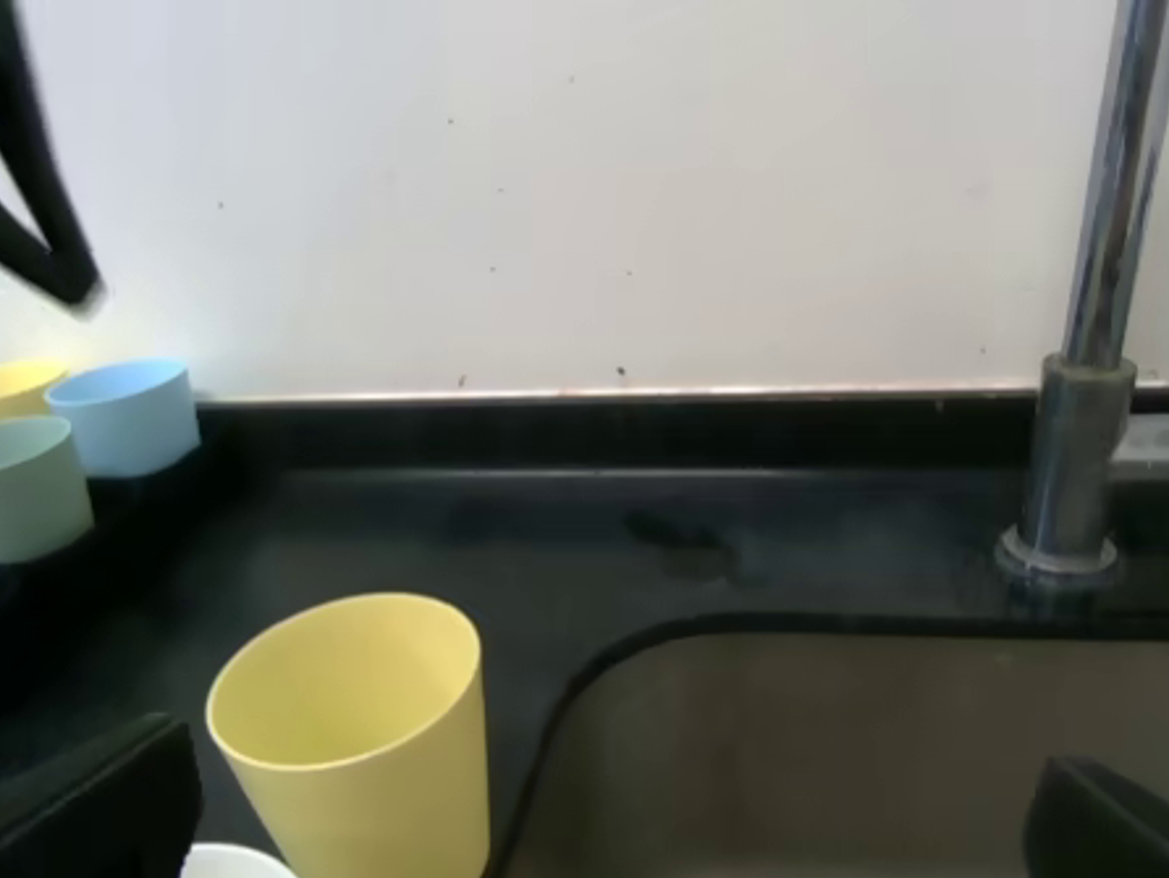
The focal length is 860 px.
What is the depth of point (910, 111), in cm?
40.6
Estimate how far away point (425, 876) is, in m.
0.243
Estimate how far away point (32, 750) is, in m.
0.347
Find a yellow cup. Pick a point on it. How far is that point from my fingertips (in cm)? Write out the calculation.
Where the fingertips would meet: at (615, 784), depth ≈ 9.7 cm
Yellow cup: at (357, 763), depth ≈ 21.1 cm
Forward = object depth - fingertip depth = 21.1 - 9.7 = 11.4 cm
Right of the fingertips ≈ -6.3 cm
Down from the fingertips ≈ 3.5 cm
Distance = sqrt(forward^2 + right^2 + down^2) = sqrt(11.4^2 + (-6.3)^2 + 3.5^2) = 13.5 cm
